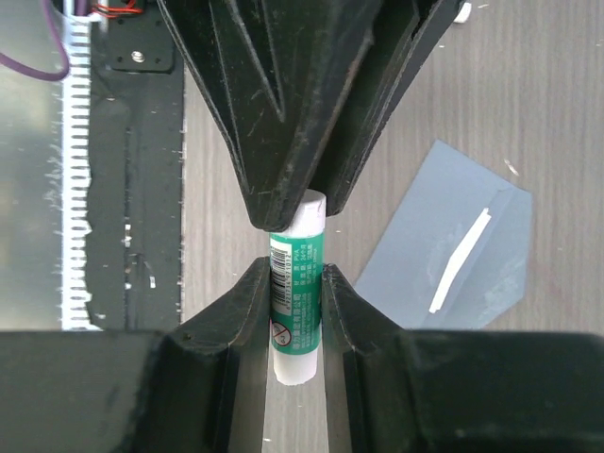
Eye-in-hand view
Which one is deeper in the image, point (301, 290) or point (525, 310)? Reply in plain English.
Of the pair point (525, 310) and point (301, 290), the one farther out is point (525, 310).
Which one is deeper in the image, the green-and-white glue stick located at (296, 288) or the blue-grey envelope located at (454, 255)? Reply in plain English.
Of the pair the blue-grey envelope located at (454, 255) and the green-and-white glue stick located at (296, 288), the one farther out is the blue-grey envelope.
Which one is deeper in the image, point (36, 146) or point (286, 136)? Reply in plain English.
Of the pair point (286, 136) and point (36, 146), the one farther out is point (36, 146).
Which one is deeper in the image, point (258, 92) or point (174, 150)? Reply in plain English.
Of the pair point (174, 150) and point (258, 92), the one farther out is point (174, 150).
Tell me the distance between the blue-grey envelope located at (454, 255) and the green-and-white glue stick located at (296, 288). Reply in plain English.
The Euclidean distance from the blue-grey envelope located at (454, 255) to the green-and-white glue stick located at (296, 288) measures 342 mm.
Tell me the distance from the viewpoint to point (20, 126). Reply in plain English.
Point (20, 126) appears at a camera distance of 393 mm.
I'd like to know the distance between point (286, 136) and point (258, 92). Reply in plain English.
From point (286, 136) to point (258, 92) it is 15 mm.
